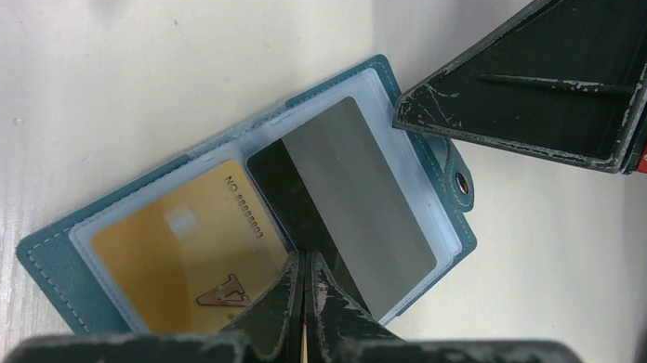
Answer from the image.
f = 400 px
- Which way must the gold credit card move to reach the card holder at [355, 190], left or right?
= right
- For moving the card holder at [355, 190] to the gold credit card, state the direction in the image: up or down.
= down
- Will the fingertips go beyond the card holder at [355, 190] if the gripper is pushed forward 2 inches?
= yes
